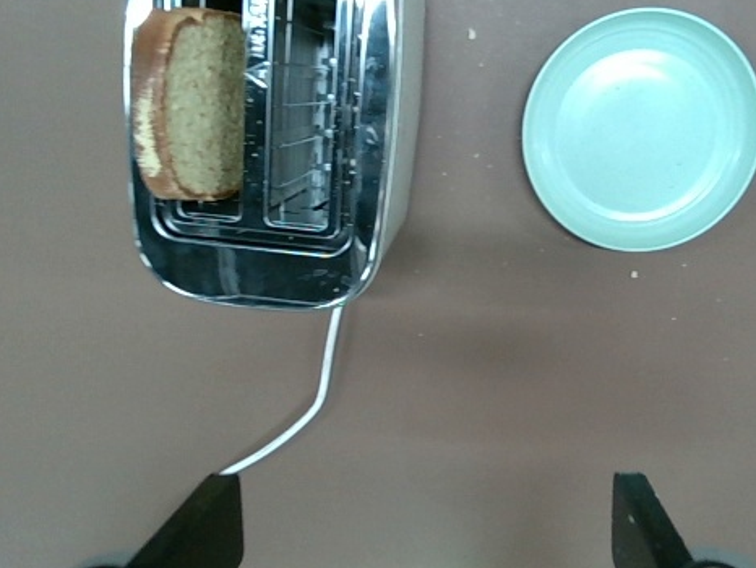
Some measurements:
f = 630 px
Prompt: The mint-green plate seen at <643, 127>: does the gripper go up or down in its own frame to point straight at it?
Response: up

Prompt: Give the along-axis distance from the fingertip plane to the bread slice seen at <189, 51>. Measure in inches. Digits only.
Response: 6.8

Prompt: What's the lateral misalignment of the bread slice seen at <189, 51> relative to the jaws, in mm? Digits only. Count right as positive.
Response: -136

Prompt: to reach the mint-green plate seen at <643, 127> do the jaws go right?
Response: Yes

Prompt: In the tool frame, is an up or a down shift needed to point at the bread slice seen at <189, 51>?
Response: up

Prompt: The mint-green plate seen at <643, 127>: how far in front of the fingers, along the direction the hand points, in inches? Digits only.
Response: 15.0

